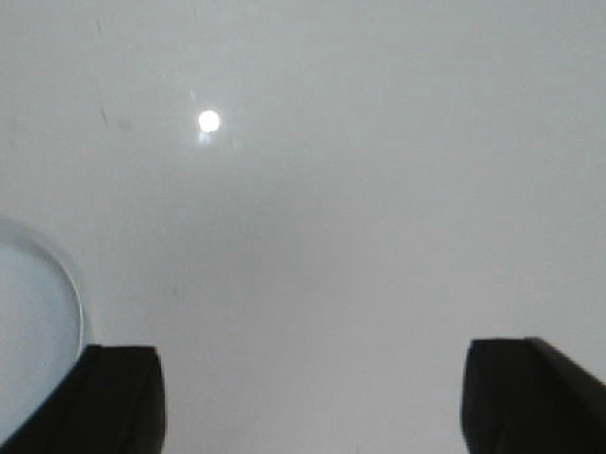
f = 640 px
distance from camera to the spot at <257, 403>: 472 mm.
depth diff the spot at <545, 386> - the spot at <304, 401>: -375 mm.
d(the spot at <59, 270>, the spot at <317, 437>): 232 mm.
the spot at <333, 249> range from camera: 514 mm.
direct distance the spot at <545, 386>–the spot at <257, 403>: 394 mm.
